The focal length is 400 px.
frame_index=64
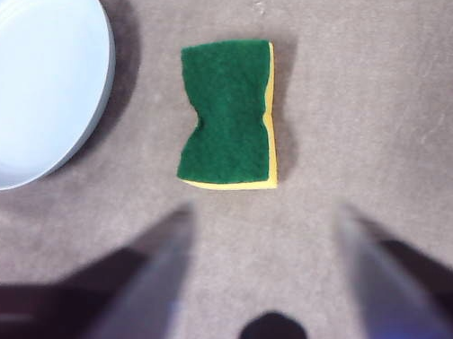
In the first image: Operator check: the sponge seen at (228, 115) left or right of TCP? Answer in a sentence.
For alignment with the sponge seen at (228, 115), the direction of travel is left.
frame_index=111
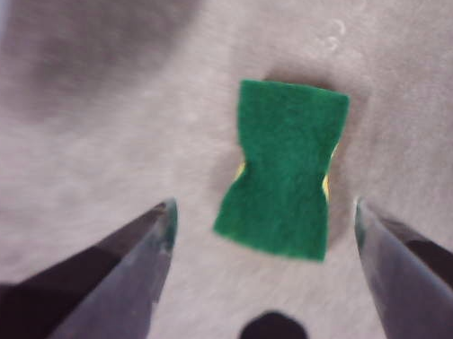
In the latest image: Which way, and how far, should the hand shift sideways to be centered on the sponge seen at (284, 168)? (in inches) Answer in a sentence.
In the left-right direction, the sponge seen at (284, 168) is displaced from the claw by 0.4in to the right.
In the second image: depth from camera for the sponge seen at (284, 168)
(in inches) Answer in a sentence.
The sponge seen at (284, 168) is at a depth of 9.3in.
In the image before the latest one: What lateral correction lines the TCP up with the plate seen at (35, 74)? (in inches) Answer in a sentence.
Lining my fingers up with the plate seen at (35, 74) takes a sideways move of 8.3in to the left.
